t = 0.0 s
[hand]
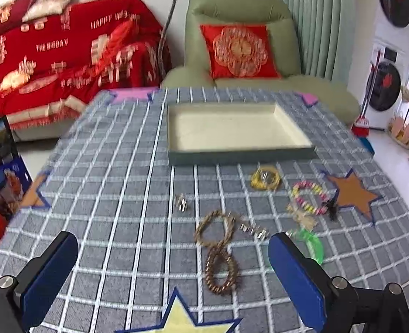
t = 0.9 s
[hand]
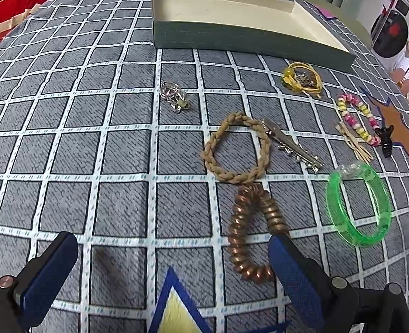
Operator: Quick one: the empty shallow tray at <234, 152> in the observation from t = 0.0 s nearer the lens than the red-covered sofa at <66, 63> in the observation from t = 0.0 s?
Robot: Yes
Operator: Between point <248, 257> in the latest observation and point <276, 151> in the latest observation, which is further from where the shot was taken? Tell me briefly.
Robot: Point <276, 151> in the latest observation is the farther one.
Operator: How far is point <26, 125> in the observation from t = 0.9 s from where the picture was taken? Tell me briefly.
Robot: The depth is 15.0 cm.
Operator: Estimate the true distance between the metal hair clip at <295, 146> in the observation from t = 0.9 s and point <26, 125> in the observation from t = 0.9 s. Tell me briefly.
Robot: Around 22.7 cm, point to point.
